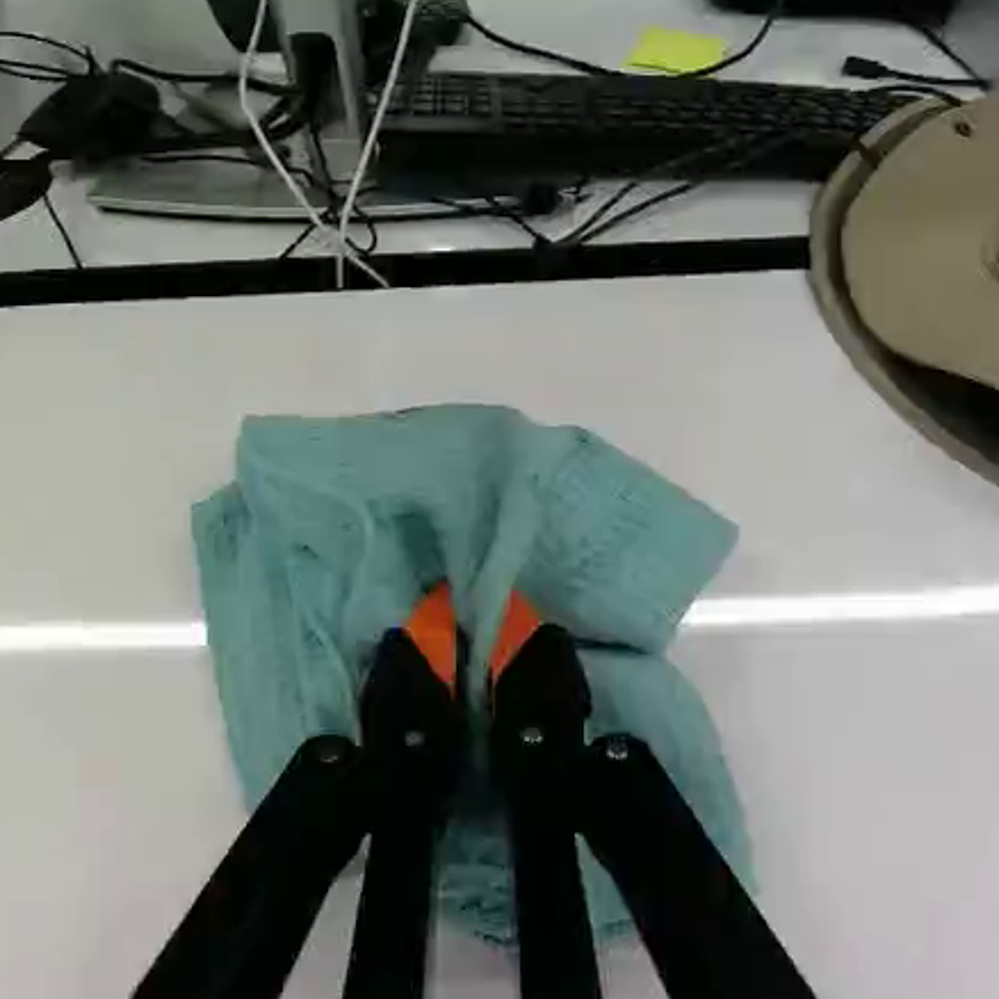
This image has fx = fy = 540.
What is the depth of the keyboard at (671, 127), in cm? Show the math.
Actual size ≈ 33.3 cm
Opposite edges: (384, 127), (872, 127)
Size in the image = 872 - 384 = 488 px
Distance from the camera = focal length * actual size / size in the image = 540 * 33.3 / 488 = 36.8 cm
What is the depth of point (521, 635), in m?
0.141
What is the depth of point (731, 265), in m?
0.350
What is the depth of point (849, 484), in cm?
25.4
